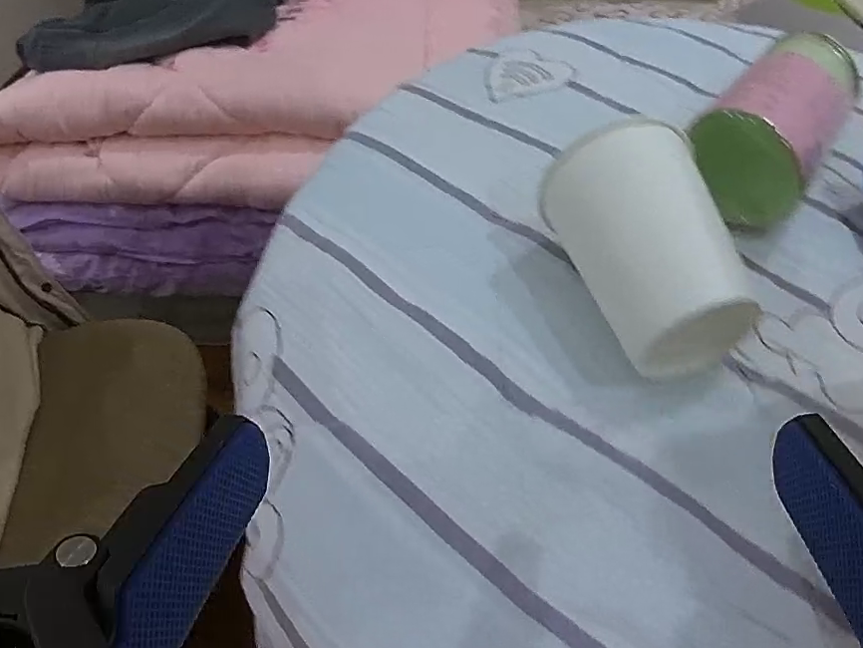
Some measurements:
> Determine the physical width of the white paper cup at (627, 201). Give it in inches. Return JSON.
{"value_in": 2.3}
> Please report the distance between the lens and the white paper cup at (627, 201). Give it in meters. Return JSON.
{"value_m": 0.225}
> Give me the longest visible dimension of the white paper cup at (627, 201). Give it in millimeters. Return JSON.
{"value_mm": 102}
